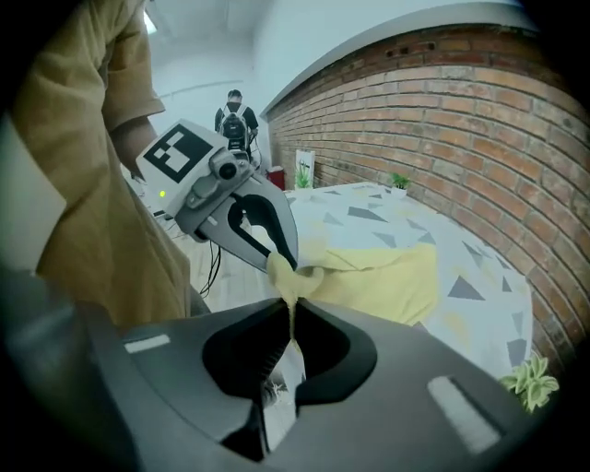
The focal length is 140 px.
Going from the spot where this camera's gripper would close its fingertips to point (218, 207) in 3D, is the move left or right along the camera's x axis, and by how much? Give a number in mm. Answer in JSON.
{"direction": "left", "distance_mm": 75}

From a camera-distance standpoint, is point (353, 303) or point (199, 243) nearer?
point (353, 303)

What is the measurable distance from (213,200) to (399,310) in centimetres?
27.6

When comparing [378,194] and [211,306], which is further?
[211,306]

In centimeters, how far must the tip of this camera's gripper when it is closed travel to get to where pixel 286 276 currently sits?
2.7

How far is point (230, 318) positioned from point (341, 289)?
0.563ft

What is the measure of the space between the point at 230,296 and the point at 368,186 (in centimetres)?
111.6

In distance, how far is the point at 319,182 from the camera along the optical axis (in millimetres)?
1143

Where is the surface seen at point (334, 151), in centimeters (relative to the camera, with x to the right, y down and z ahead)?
(25.2, -52.8, 84.6)

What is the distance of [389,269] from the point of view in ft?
0.711

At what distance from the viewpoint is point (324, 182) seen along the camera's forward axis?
1070 mm

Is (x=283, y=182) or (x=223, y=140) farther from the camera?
(x=283, y=182)

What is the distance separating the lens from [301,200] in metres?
0.460

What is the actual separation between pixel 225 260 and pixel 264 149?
2149 mm

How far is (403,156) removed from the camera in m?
0.448

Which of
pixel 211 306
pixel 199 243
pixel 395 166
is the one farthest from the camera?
pixel 199 243

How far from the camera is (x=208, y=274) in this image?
3.512 feet

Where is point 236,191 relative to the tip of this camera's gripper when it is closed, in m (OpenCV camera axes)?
(-0.058, -0.095, 0.033)

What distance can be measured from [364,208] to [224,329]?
1.463 ft

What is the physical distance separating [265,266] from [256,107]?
2.872 metres

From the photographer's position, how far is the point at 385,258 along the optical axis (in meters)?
0.237

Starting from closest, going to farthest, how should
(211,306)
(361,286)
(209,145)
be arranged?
(209,145), (361,286), (211,306)

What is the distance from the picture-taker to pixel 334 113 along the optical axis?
2.350 ft

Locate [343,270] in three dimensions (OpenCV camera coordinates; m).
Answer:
(0.078, 0.068, 0.221)

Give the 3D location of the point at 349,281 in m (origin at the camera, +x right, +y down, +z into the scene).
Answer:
(0.084, 0.082, 0.204)

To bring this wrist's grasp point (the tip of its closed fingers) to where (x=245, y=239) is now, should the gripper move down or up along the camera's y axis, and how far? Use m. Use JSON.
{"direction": "up", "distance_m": 0.044}

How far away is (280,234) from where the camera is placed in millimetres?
139
